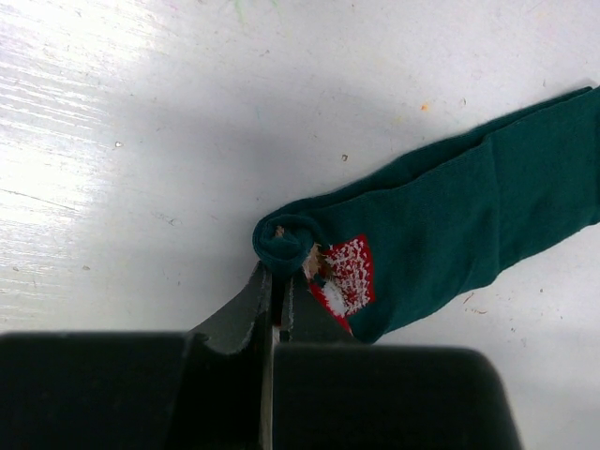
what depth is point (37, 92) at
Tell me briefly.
11.5 cm, roughly.
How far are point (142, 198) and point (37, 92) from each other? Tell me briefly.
4.6 cm or so.
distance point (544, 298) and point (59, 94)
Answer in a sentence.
It's about 28.7 cm.
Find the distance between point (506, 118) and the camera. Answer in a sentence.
The depth is 18.0 cm.
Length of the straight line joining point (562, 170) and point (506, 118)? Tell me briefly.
Approximately 5.0 cm.
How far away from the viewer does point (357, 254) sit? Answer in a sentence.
That's 16.4 cm.
